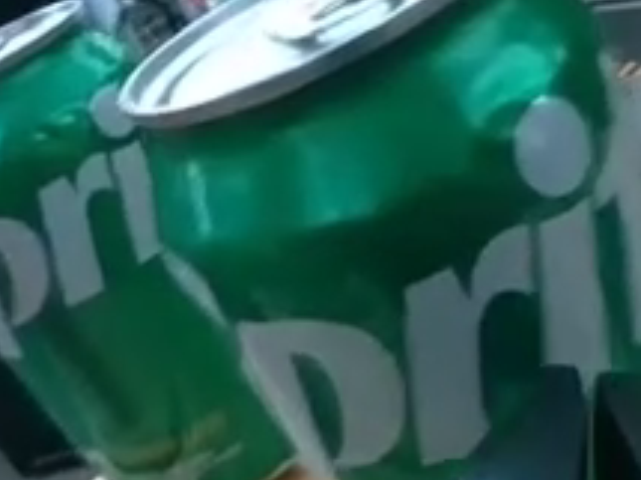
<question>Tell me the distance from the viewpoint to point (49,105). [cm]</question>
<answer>20.9 cm</answer>
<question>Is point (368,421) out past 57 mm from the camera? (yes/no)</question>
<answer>yes</answer>
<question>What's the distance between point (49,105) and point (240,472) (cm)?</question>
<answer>9.6 cm</answer>
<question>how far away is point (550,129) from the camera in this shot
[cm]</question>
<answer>10.4 cm</answer>
